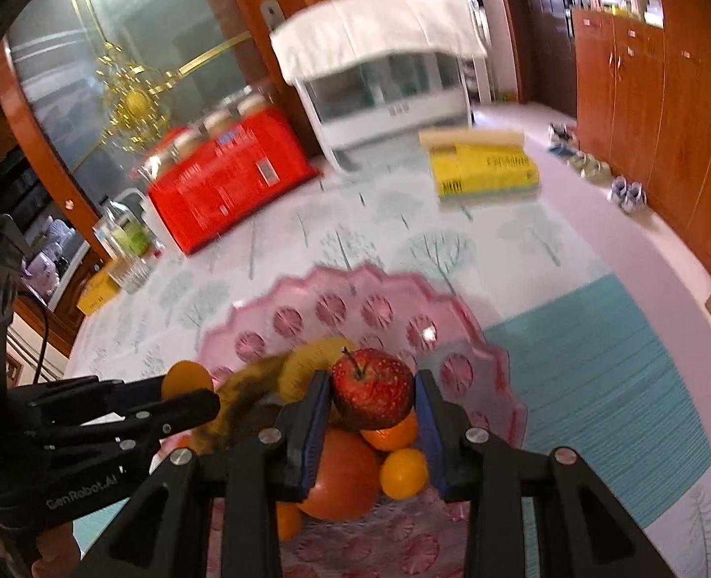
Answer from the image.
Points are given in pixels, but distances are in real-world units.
Question: How much is the distance from pixel (487, 465) to pixel (544, 125)? No need to be exact. Tell me briefly.
Answer: Somewhere around 110 inches.

Question: Quick one: depth of pixel (187, 359)? No need to be exact. Tell me briefly.
Answer: The depth is 14 inches.

Question: Now find how far pixel (571, 376) is from pixel (329, 393). No need to be exact. Tell me briefly.
Answer: Looks like 8 inches.

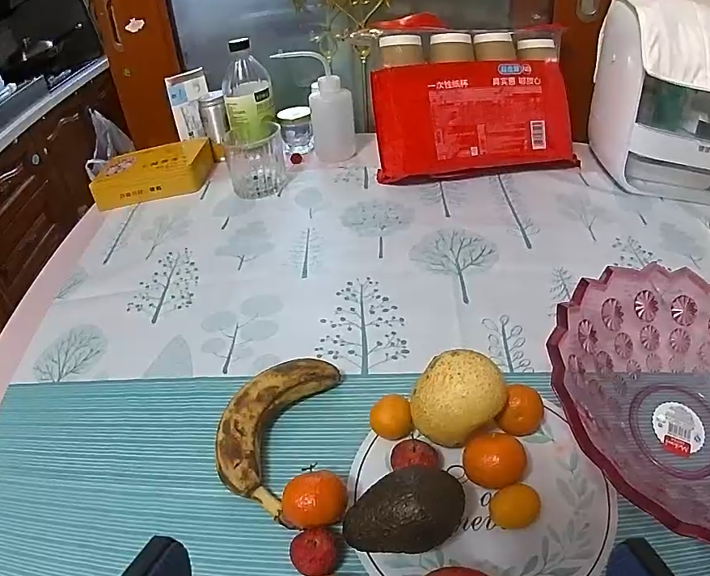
Question: How much is the distance from pixel (40, 67) to pixel (275, 482)? No need to be exact. Tell me briefly.
Answer: Somewhere around 82 inches.

Question: Quick one: depth of pixel (312, 325)? No need to be exact. Tell me briefly.
Answer: The depth is 19 inches.

Question: Now find how far pixel (519, 169) is from pixel (573, 36). No need to be exact. Tell me briefly.
Answer: Looks like 10 inches.

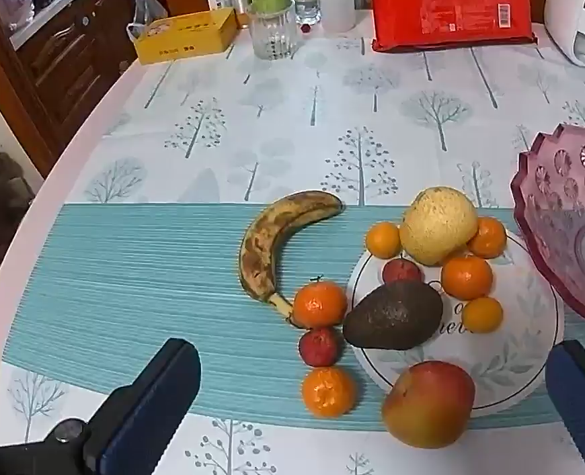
Question: How much is the distance from pixel (245, 437) to pixel (421, 206)? No need to be exact. Tell me briefly.
Answer: Somewhere around 10 inches.

Question: Quick one: depth of pixel (451, 104)? No need to be exact. Tell me briefly.
Answer: The depth is 20 inches.

Question: Now find how far pixel (88, 334) is from pixel (448, 284). No need to be exact. Tell me briefly.
Answer: Looks like 14 inches.

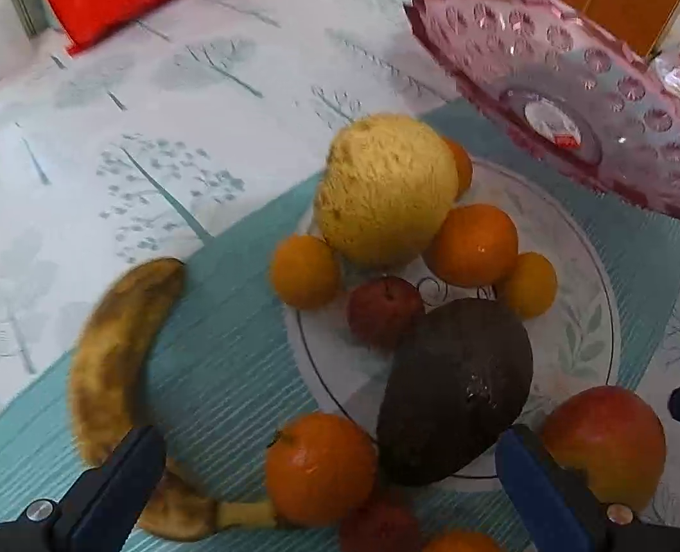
Question: How much is the distance from pixel (345, 248) to pixel (476, 335)? No need to be exact. Tell me briefly.
Answer: Somewhere around 3 inches.

Question: Quick one: depth of pixel (345, 248)? No need to be exact. Tell me briefly.
Answer: The depth is 7 inches.

Question: Now find how far pixel (589, 526) is from pixel (549, 293). No need to be exact. Tell me briefly.
Answer: Looks like 6 inches.

